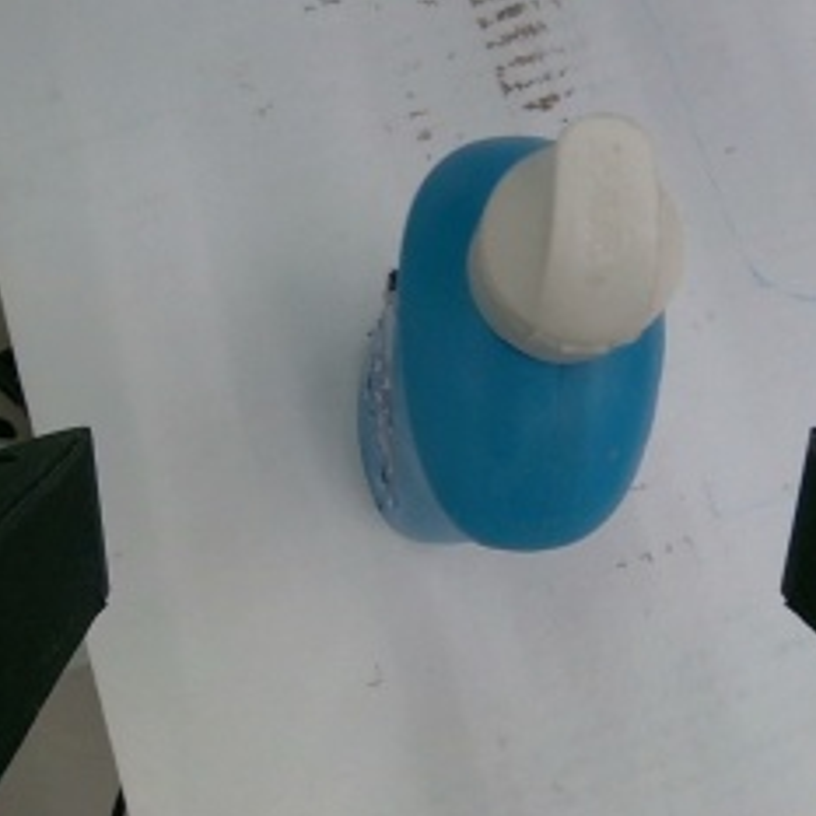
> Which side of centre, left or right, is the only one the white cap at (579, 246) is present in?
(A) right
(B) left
A
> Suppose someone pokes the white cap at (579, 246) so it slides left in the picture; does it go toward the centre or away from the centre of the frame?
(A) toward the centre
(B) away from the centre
A
